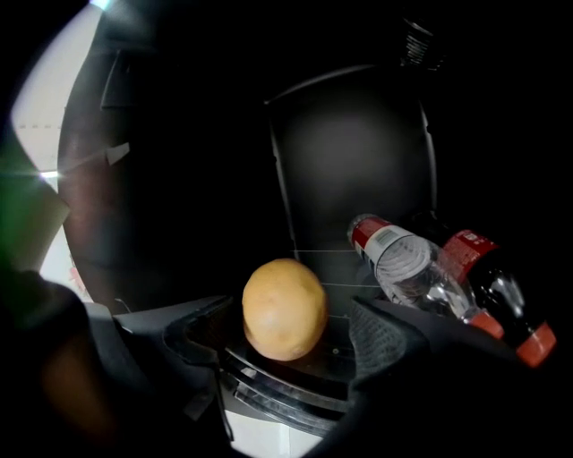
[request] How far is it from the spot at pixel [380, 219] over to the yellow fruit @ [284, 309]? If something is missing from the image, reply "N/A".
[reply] Roughly 184 mm.
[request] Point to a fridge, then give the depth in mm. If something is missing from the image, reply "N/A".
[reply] N/A
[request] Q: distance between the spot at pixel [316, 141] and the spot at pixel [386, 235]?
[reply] Roughly 207 mm.
